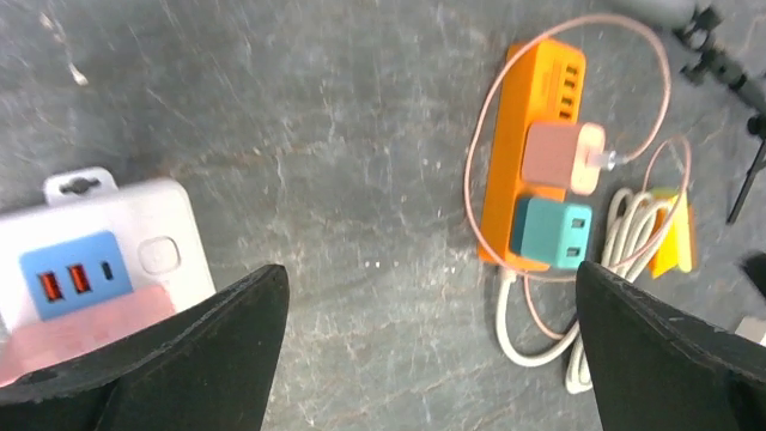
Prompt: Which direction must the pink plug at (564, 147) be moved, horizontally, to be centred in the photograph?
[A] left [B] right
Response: [A] left

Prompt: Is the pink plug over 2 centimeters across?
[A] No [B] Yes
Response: [B] Yes

